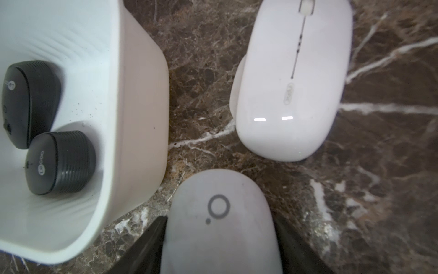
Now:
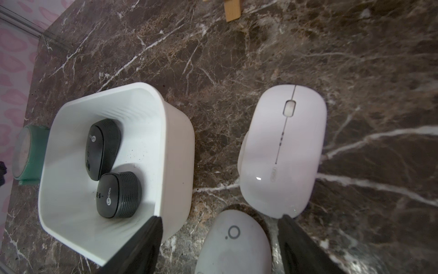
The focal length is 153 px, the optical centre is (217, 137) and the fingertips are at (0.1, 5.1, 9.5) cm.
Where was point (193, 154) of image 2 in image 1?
[167, 97]
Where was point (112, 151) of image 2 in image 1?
[46, 106]
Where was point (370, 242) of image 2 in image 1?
[394, 176]
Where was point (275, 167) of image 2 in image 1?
[291, 83]
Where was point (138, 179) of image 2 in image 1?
[88, 140]
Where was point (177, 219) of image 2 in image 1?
[146, 186]
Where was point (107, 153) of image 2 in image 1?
[38, 108]
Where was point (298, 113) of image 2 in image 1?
[318, 12]
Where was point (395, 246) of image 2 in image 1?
[424, 176]
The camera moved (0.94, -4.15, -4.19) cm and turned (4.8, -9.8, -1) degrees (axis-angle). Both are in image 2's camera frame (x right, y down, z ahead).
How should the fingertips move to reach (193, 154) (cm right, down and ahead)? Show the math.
Match in image 1: (167, 97)
Lens distortion: small, but non-square pixels can throw off triangulation
Estimated depth ≈ 18.0 cm
Right of the camera ≈ -2.8 cm
Down from the camera ≈ 1.8 cm
From the fingertips = (right, down, depth) - fingertips = (-2.8, 1.8, 18.0) - (0.1, 5.1, 9.5) = (-2.9, -3.3, 8.5) cm
If I closed now, would that point be between the fingertips? no
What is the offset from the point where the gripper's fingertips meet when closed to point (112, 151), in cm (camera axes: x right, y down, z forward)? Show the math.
Match in image 1: (46, 106)
Lens distortion: small, but non-square pixels can throw off triangulation
Estimated depth ≈ 25.0 cm
Right of the camera = (x - centre x) · depth / focal length = (112 - 217) · 25.0 / 153 = -17.2 cm
Down from the camera = (y - centre y) · depth / focal length = (151 - 137) · 25.0 / 153 = 2.3 cm
From the fingertips = (right, down, depth) - fingertips = (-17.2, 2.3, 25.0) - (0.1, 5.1, 9.5) = (-17.3, -2.8, 15.5) cm
If I closed now, would that point be between the fingertips? no
